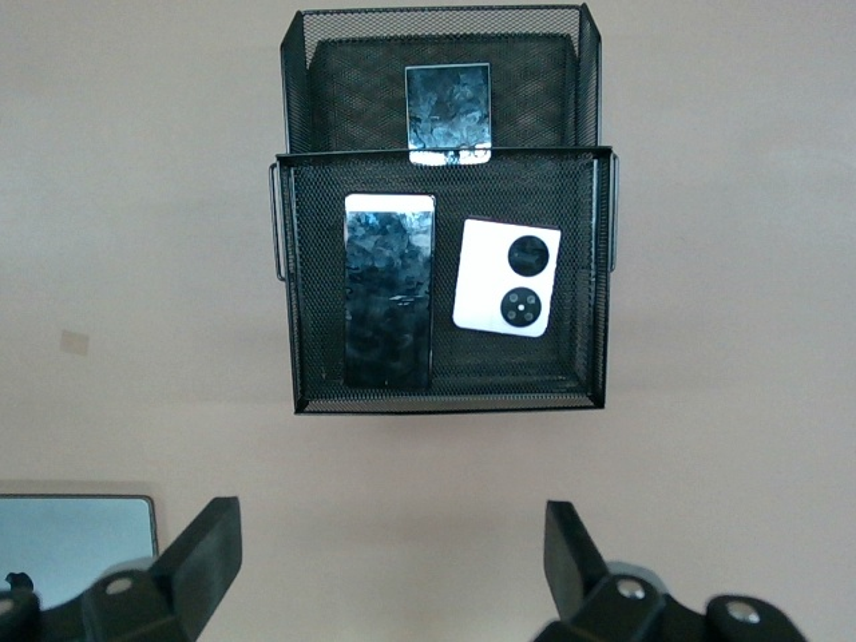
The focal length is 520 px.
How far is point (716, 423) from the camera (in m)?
0.565
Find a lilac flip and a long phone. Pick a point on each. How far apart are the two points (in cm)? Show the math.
Lilac flip: at (506, 277), depth: about 40.2 cm
Long phone: at (389, 292), depth: about 41.9 cm
Gap across the image: about 9.2 cm
Depth gap = 41.9 - 40.2 = 1.7 cm
Distance = sqrt(gap across the image^2 + depth gap^2) = sqrt(9.2^2 + 1.7^2) = 9.4 cm
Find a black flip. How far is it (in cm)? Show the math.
Location: (447, 115)
Edges: (409, 115), (490, 113)
Apparent span = sqrt((490 - 409)^2 + (115 - 113)^2) = 81 px
True span: about 7.1 cm
Distance from the camera = focal length * true span / apparent span = 520 * 7.1 / 81 = 45.6 cm
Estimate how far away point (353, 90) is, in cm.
51.5
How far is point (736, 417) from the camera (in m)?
0.564
